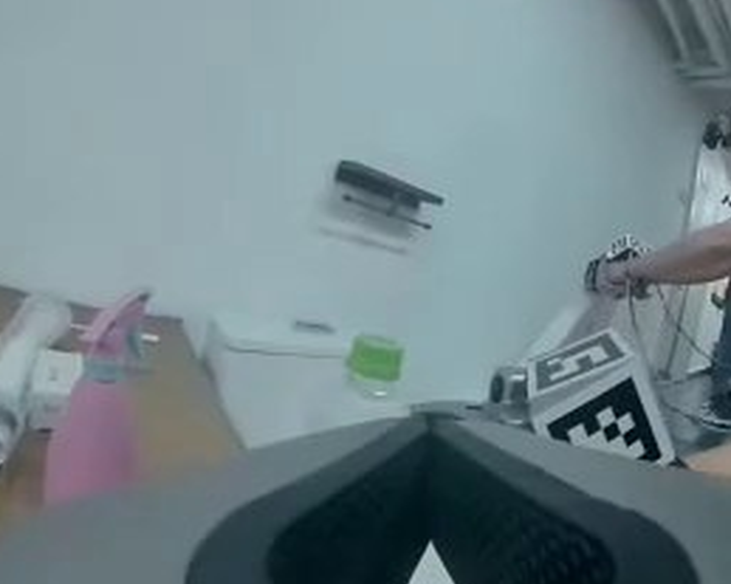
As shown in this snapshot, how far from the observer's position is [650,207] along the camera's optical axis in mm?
1961

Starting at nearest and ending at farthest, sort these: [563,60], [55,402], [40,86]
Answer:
[55,402], [40,86], [563,60]

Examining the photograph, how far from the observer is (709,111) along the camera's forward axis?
7.762ft

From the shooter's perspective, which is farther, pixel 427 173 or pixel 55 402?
pixel 427 173

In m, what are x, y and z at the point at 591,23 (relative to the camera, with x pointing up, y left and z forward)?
(1.029, -0.873, 1.308)

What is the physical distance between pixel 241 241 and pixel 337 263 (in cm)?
23.5

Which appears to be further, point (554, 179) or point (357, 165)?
point (554, 179)

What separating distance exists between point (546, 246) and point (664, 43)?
1529 millimetres

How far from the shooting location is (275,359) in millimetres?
734

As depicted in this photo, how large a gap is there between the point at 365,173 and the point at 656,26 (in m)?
2.001

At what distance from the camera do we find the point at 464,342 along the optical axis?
1330 millimetres

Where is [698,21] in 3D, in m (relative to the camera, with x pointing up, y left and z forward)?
(1.268, -1.613, 1.426)

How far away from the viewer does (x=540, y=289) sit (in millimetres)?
1502

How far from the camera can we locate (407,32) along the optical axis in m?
0.916

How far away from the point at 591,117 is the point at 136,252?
1598mm

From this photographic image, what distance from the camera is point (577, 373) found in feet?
0.738

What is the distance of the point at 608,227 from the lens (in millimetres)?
1711

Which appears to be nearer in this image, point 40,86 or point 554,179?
point 40,86

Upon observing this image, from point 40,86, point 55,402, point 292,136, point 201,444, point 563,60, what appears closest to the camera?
point 55,402

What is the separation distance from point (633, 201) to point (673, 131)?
68.4 centimetres

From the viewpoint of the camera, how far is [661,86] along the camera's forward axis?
1.785 metres

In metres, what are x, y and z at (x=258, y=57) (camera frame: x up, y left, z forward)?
(0.452, 0.225, 0.763)

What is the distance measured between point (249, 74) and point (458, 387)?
1087 mm
